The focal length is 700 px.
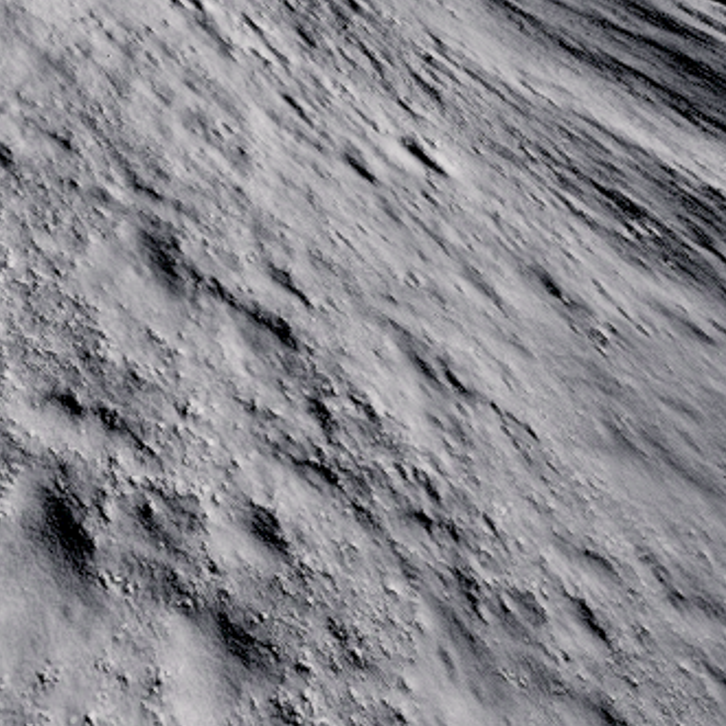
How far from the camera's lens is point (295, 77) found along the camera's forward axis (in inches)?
638

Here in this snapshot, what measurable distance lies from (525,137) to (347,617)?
781 inches

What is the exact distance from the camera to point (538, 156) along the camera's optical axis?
73.0 ft

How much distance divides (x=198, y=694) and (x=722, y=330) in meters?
16.8

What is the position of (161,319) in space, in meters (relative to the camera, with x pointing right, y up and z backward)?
(-2.42, 0.58, -8.41)

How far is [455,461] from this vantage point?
9581 millimetres

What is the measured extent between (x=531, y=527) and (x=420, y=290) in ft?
14.8

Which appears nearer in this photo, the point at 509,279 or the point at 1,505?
the point at 1,505

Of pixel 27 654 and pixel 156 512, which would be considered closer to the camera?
pixel 27 654

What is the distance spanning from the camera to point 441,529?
8.61 m

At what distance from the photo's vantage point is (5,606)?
18.4 ft

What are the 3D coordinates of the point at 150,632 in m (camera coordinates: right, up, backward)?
(-1.73, -2.13, -6.11)

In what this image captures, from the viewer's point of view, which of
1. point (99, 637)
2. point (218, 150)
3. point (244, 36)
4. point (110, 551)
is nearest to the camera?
point (99, 637)

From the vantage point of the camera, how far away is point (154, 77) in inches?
484

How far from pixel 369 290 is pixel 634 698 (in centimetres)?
638

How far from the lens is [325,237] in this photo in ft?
38.7

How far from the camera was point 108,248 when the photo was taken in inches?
341

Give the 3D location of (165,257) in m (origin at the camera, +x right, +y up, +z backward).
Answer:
(-2.61, 1.44, -9.17)

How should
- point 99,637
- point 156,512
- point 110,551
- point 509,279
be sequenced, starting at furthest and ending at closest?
point 509,279, point 156,512, point 110,551, point 99,637

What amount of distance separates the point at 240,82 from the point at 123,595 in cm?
1135

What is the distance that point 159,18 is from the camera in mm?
14172

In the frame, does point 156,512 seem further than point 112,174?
No

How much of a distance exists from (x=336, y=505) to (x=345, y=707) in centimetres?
201
